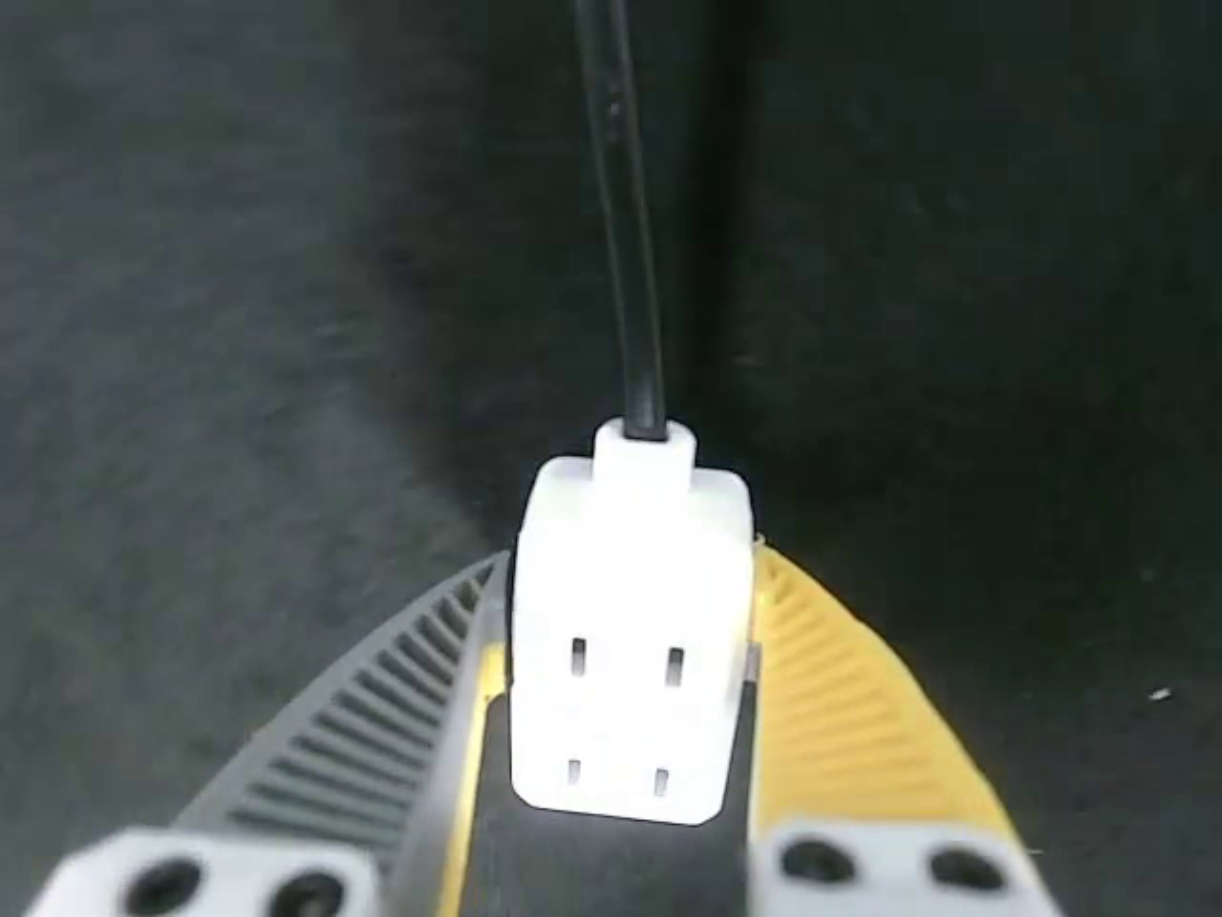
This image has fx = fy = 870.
### The white socket block at x=638, y=535 width in cm? Format: JSON
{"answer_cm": 2.9}

